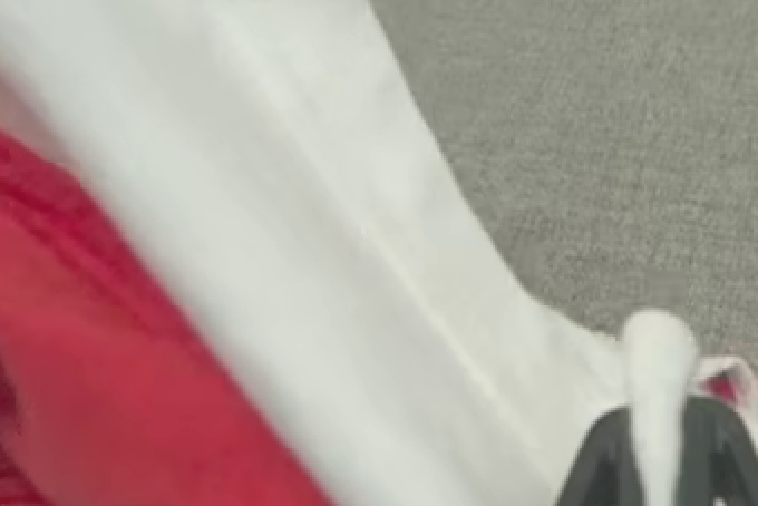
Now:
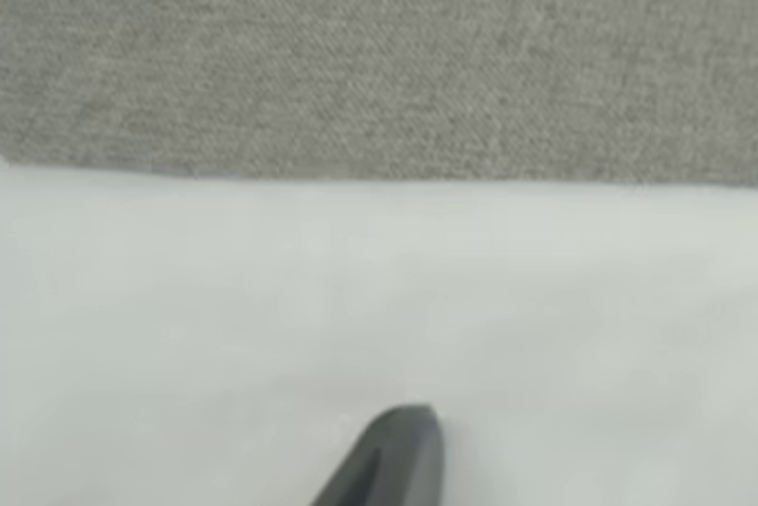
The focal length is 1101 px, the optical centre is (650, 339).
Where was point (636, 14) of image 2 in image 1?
[741, 54]
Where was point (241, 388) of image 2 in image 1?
[502, 232]
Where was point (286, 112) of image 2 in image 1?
[505, 101]
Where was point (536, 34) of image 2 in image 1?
[674, 63]
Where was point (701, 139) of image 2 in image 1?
out of view
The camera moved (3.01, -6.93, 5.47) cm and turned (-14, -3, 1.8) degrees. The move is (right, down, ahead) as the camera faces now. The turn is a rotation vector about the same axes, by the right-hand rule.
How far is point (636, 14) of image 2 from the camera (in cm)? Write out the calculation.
In image 1: (741, 54)
Lens distortion: small
Without the rotation = (741, 54) rotated by (14, 3, -1.8) degrees = (797, -266)
Parallax in y = -266 − 14 = -280 px
Pixels from centre = -266 − 339 = -605 px
Depth = (focal length × move down − pixels from centre × move ahead) / parallax = (1101 × (-6.93) − (-605) × 5.47) / (-280) = (-7629.93 − (-3309.35)) / (-280) = -4320.58 / (-280) = 15.4 cm
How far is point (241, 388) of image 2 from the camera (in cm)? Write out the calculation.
In image 1: (502, 232)
Lens distortion: small
Without the rotation = (502, 232) rotated by (14, 3, -1.8) degrees = (546, -46)
Parallax in y = -46 − 388 = -434 px
Pixels from centre = -46 − 339 = -385 px
Depth = (focal length × move down − pixels from centre × move ahead) / parallax = (1101 × (-6.93) − (-385) × 5.47) / (-434) = (-7629.93 − (-2105.95)) / (-434) = -5523.98 / (-434) = 12.7 cm
